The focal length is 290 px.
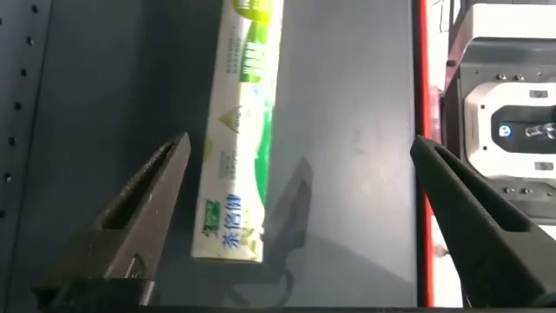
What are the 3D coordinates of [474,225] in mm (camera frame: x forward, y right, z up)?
(85, 59, -20)

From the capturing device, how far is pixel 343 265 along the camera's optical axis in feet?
0.662

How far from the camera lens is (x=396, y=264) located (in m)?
0.205

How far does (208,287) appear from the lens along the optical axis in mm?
193

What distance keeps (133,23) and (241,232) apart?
17.8cm

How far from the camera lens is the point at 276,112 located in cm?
21.2

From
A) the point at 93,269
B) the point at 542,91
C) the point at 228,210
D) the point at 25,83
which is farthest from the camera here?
the point at 542,91

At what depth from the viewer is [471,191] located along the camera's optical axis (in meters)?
0.094

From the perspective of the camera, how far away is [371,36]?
8.99 inches

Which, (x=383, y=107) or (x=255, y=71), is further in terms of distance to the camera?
(x=383, y=107)

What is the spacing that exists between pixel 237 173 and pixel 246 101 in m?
0.041

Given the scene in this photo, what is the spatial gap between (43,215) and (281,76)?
193 mm

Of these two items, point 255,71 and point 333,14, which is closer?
point 255,71

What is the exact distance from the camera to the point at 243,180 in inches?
6.15

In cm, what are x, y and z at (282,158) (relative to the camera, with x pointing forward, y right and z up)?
(20.8, 0.4, 0.1)

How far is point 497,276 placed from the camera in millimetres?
75

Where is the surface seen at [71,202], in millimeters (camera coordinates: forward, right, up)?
(192, -141, -29)

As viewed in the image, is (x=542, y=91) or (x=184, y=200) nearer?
(x=184, y=200)

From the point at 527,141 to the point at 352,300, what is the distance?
1.302 ft

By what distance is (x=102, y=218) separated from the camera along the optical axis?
80mm

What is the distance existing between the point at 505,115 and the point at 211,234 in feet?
1.499

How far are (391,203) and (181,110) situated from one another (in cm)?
17.0

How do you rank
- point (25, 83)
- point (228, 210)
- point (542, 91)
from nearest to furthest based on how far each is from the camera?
point (228, 210), point (25, 83), point (542, 91)
